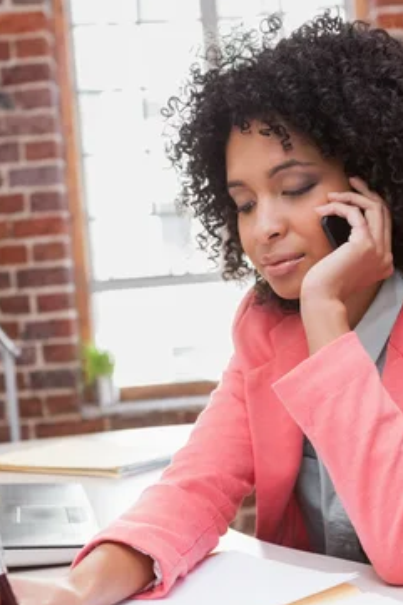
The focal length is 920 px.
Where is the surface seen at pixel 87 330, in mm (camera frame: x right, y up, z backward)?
(-387, -95, -3157)

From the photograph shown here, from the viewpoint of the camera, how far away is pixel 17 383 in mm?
2965

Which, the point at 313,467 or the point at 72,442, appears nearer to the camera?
the point at 313,467

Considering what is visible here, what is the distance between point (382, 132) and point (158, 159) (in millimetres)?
2138

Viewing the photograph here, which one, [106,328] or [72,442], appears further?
[106,328]

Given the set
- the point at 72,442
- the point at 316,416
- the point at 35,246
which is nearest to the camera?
the point at 316,416

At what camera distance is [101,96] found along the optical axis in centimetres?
320

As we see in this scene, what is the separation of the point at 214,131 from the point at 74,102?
2.02 metres

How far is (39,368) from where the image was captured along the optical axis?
9.78ft

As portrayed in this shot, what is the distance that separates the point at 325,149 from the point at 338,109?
0.05m

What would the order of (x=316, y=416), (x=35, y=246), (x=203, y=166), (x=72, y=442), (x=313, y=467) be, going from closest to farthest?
(x=316, y=416), (x=313, y=467), (x=203, y=166), (x=72, y=442), (x=35, y=246)

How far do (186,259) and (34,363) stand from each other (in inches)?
25.3

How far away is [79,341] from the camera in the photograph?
308 centimetres

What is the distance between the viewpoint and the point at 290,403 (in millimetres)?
892

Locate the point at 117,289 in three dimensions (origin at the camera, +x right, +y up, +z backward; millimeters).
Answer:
(-288, 42, -3205)

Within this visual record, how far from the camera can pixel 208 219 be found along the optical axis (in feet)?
4.55

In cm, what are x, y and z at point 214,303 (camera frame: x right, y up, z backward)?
(5, 0, -323)

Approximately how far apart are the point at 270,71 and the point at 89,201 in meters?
2.11

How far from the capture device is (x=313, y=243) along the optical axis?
1099 mm

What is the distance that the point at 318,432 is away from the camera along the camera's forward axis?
0.87 m

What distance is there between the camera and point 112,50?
10.5 feet

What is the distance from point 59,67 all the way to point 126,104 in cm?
25

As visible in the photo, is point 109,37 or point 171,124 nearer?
point 171,124
